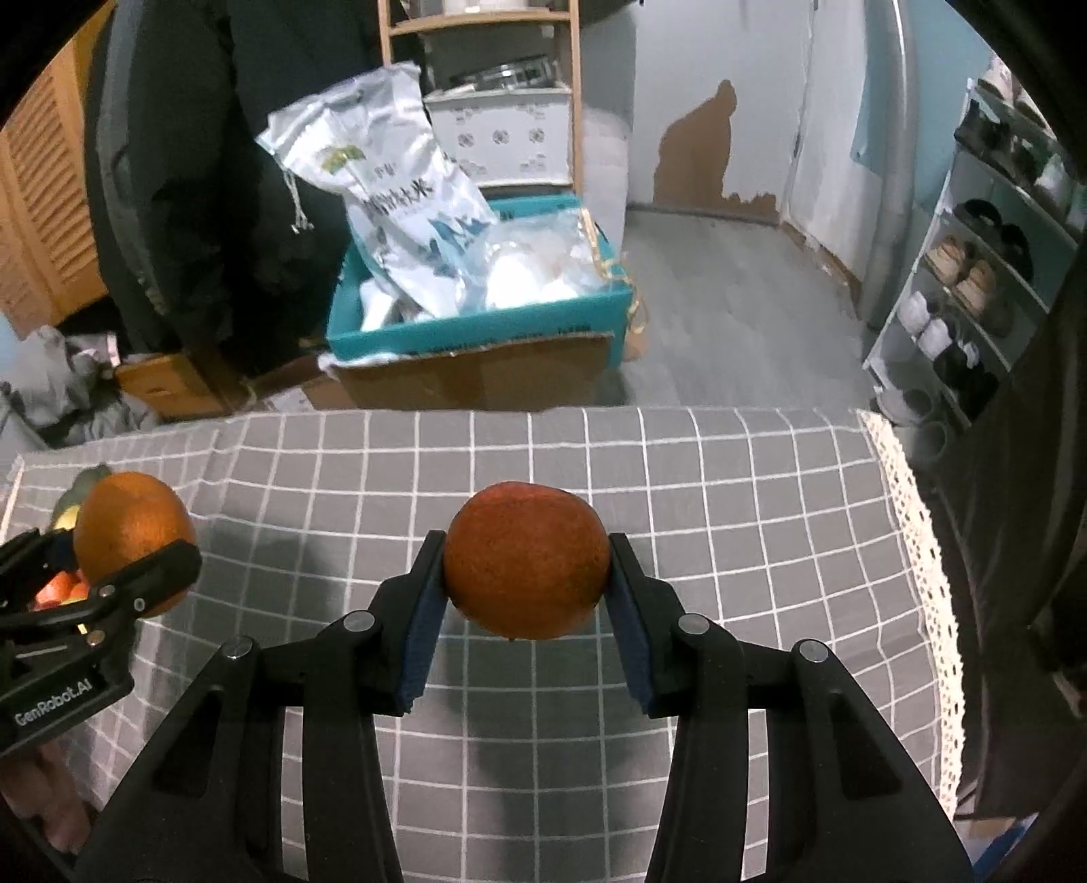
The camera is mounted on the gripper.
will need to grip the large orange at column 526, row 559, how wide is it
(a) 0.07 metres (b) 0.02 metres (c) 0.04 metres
(c) 0.04 metres
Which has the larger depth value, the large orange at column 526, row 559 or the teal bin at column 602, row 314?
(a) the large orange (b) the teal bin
(b) the teal bin
